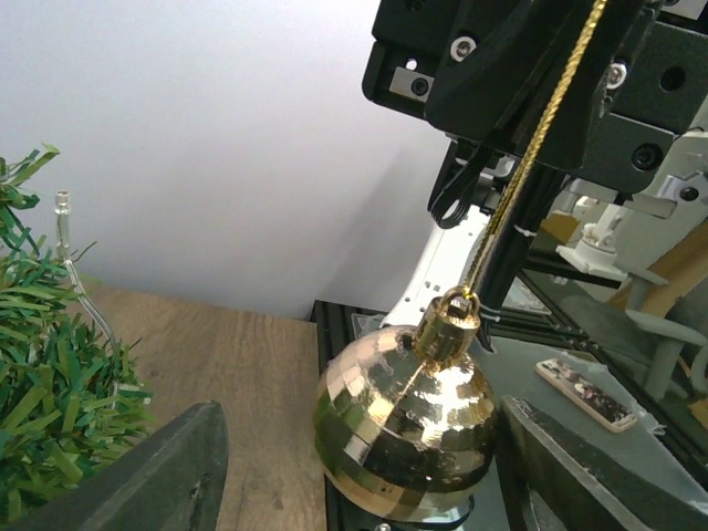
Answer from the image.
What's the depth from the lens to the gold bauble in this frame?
0.089 m

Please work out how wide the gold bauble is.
0.042 m

